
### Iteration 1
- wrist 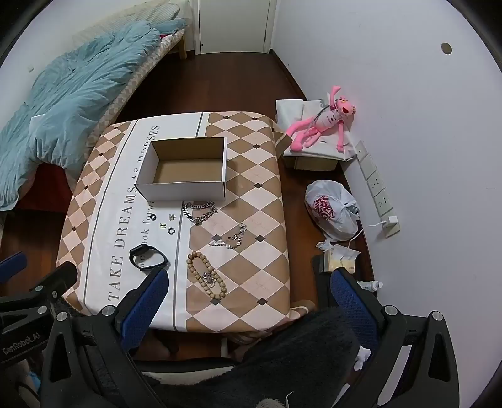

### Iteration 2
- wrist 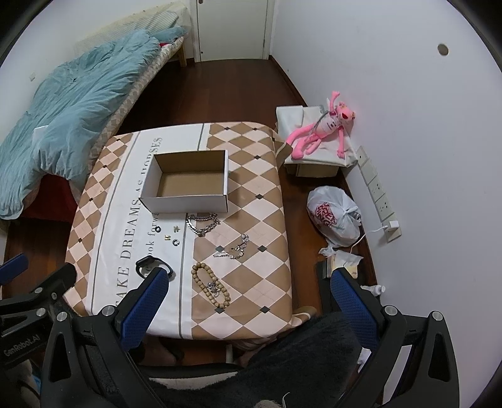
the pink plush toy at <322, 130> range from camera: 85cm
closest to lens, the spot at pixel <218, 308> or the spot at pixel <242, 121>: The spot at pixel <218, 308>
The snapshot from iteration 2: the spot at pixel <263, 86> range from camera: 151cm
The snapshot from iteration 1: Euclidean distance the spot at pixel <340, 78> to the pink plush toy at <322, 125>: 32cm
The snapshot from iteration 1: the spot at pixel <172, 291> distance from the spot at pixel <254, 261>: 16cm
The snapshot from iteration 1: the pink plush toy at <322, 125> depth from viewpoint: 84cm
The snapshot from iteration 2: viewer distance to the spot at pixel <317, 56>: 91cm
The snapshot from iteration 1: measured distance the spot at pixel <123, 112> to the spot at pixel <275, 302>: 170cm
